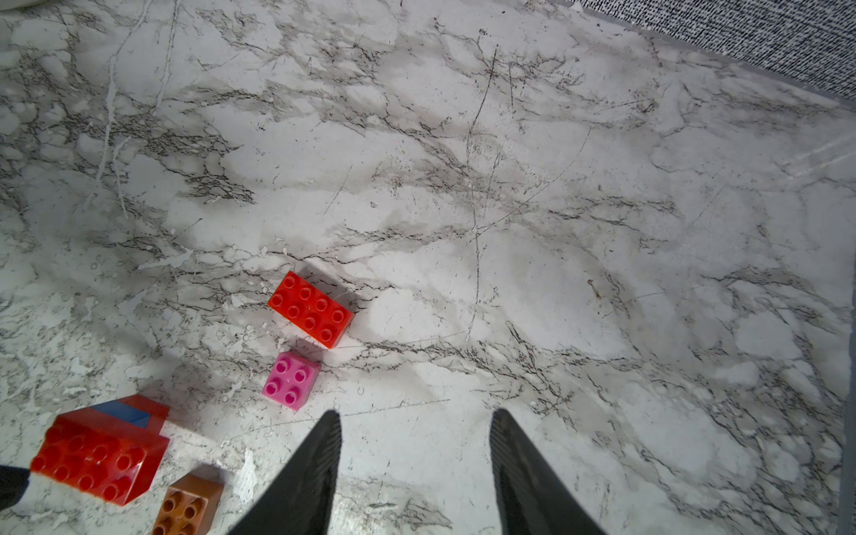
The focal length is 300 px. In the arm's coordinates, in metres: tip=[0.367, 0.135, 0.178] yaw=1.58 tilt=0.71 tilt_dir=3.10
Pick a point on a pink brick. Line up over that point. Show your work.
Pink brick: pixel (291, 379)
Where the gripper would land: (410, 374)
Gap right in the image ≈ -0.094 m
Gap up in the image ≈ -0.003 m
Image right, in the arm's axes = (cos(yaw), sin(yaw)) = (cos(1.58), sin(1.58)) = (-0.009, 1.000)
Image up, in the arm's axes = (-sin(yaw), cos(yaw)) = (-1.000, -0.009)
Move = gap right × image right + gap up × image up = -0.094 × (-0.009, 1.000) + (-0.003) × (-1.000, -0.009) = (0.004, -0.094) m
New position = tip + move = (0.367, 0.135) + (0.004, -0.094) = (0.371, 0.041) m
Length of the move = √(0.004² + (-0.094)²) = 0.094 m
Lined up already (within 0.02 m)? 0.094 ≥ 0.02, so no
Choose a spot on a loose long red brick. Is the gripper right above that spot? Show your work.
Loose long red brick: pixel (311, 309)
Where the gripper would land: (410, 374)
Gap right in the image ≈ -0.083 m
Gap up in the image ≈ 0.049 m
Image right, in the arm's axes = (cos(yaw), sin(yaw)) = (cos(1.58), sin(1.58)) = (-0.009, 1.000)
Image up, in the arm's axes = (-sin(yaw), cos(yaw)) = (-1.000, -0.009)
Move = gap right × image right + gap up × image up = -0.083 × (-0.009, 1.000) + 0.049 × (-1.000, -0.009) = (-0.048, -0.083) m
New position = tip + move = (0.367, 0.135) + (-0.048, -0.083) = (0.319, 0.052) m
Length of the move = √((-0.048)² + (-0.083)²) = 0.096 m
Lined up (within 0.02 m)? 0.096 ≥ 0.02, so no
